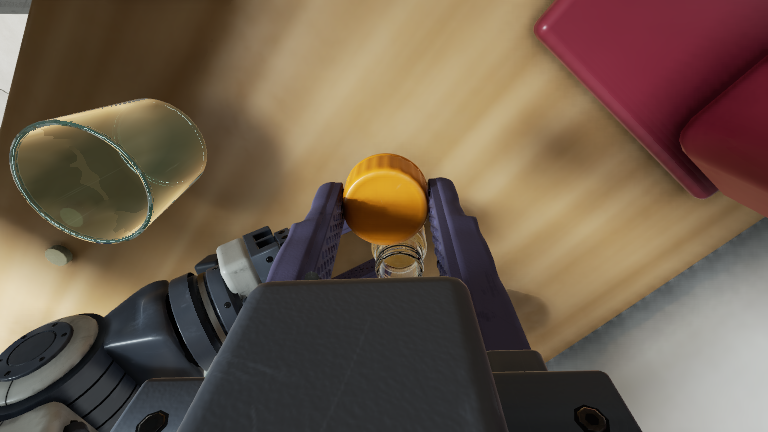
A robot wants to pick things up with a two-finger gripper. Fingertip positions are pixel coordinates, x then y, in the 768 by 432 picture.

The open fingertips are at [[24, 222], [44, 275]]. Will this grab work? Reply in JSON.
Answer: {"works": false, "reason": "misses"}

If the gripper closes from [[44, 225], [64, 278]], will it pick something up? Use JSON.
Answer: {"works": true}

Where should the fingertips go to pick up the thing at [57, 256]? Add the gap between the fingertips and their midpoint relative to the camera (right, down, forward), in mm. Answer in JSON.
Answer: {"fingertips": [[42, 238], [79, 267]], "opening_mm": 43, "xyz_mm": [-335, 39, 372]}

